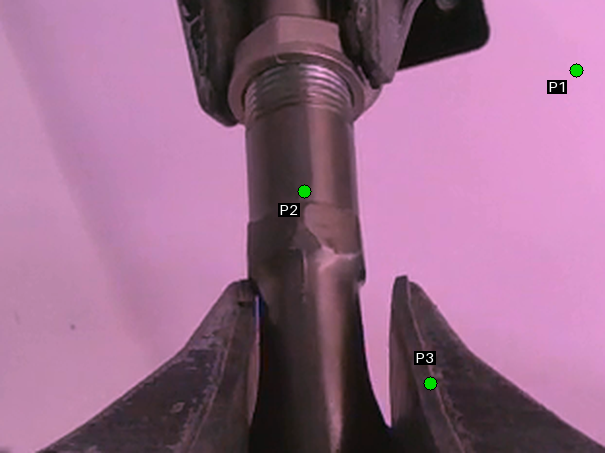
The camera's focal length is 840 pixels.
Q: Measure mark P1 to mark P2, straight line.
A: ~0.672 metres
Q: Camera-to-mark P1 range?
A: It's roughly 0.751 metres from the lens.
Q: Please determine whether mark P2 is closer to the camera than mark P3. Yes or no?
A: No.
